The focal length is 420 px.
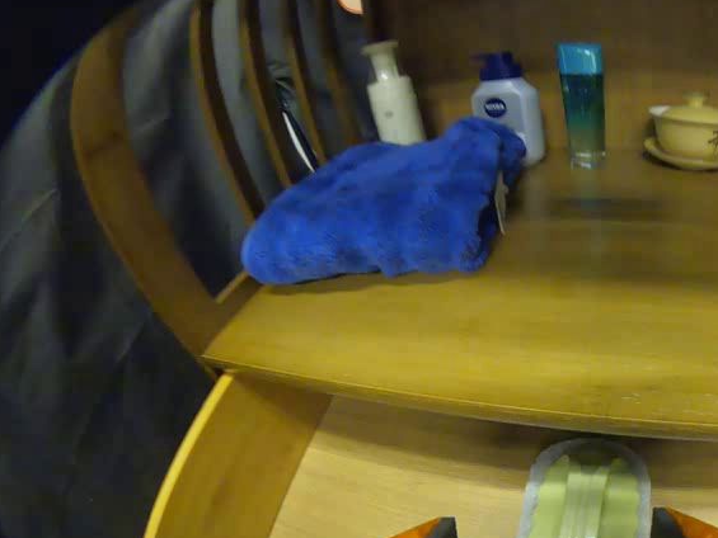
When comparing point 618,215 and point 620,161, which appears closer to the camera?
point 618,215

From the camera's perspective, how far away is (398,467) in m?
0.255

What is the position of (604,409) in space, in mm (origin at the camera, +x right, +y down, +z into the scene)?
(90, 60, 128)

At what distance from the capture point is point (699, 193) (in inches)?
9.95

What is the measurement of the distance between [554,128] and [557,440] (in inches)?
14.57

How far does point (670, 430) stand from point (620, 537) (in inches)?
4.03

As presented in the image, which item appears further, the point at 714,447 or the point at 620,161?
the point at 620,161

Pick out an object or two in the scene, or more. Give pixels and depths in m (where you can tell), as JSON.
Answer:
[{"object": "blue cap", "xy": [500, 66], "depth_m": 0.335}, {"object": "clear oblong plastic case", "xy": [581, 533]}, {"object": "saucer", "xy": [693, 164], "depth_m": 0.272}, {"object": "tall blue-green bottle", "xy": [581, 104], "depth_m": 0.310}, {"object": "blue towel", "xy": [388, 208], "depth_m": 0.236}, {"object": "white bottle", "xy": [393, 95], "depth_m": 0.395}]

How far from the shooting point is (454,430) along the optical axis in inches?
10.29

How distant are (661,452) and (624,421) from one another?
11.6 centimetres

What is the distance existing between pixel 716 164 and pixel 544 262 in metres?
0.221

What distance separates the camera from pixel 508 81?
33.8 centimetres

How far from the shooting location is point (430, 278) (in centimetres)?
25.6

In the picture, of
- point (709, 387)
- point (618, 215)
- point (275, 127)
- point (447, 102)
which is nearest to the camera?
point (709, 387)

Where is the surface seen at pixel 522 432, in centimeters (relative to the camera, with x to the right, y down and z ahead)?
(10.3, 12.3, 23.6)

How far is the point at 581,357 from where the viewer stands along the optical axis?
15.6cm

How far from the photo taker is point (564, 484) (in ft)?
0.603

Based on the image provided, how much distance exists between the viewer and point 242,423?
269 millimetres
